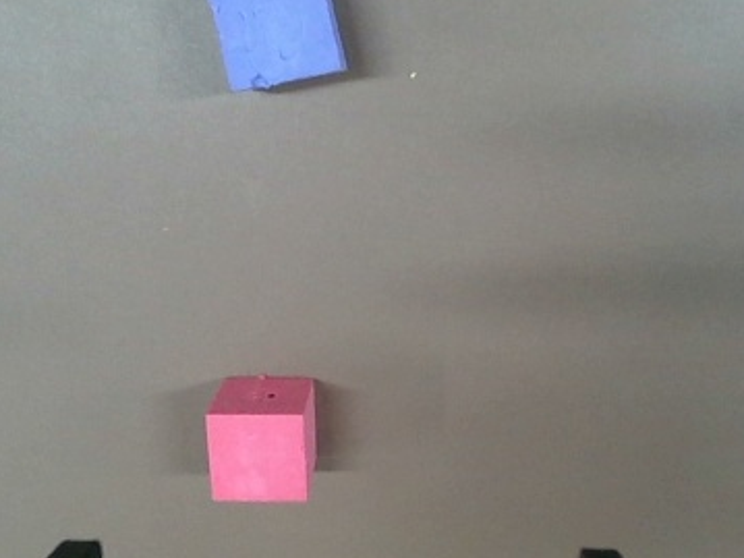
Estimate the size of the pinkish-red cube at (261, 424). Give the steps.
Real size ≈ 8.1 cm
Opposite edges: (261, 376), (261, 500)
Size in pixels = 500 − 376 = 124 px
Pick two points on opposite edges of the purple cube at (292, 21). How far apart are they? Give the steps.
Real size ≈ 6.1 cm
Opposite edges: (221, 38), (332, 12)
Size in pixels = √((332 − 221)² + (38 − 12)²) = 114 px
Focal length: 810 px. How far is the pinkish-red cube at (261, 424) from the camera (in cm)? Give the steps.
Depth = focal length × real size ÷ size in pixels = 810 × 8.1 ÷ 124 = 52.9 cm
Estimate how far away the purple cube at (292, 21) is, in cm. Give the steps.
Depth = focal length × real size ÷ size in pixels = 810 × 6.1 ÷ 114 = 43.3 cm
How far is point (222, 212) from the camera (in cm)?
51.2
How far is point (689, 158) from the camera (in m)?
0.503
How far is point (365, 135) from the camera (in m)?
0.499
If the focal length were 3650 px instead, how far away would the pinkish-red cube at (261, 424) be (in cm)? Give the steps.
Depth = focal length × real size ÷ size in pixels = 3650 × 8.1 ÷ 124 = 238.4 cm
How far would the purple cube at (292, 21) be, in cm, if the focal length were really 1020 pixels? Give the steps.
Depth = focal length × real size ÷ size in pixels = 1020 × 6.1 ÷ 114 = 54.6 cm
